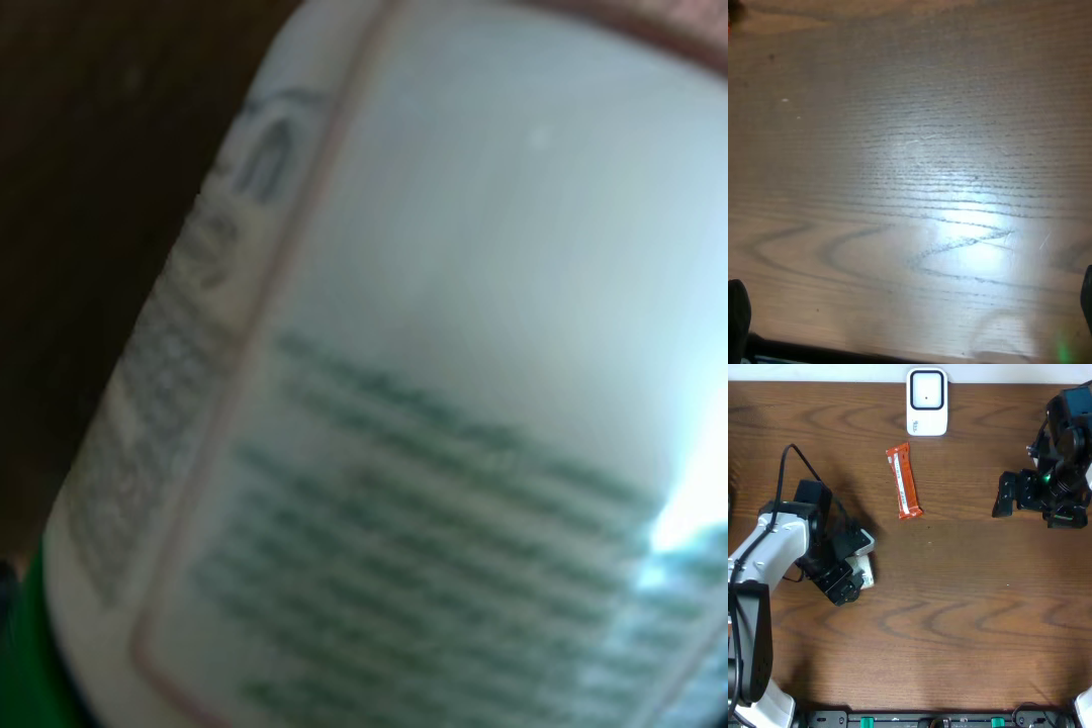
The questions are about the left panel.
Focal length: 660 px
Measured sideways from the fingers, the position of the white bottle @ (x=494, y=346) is 14mm to the right.
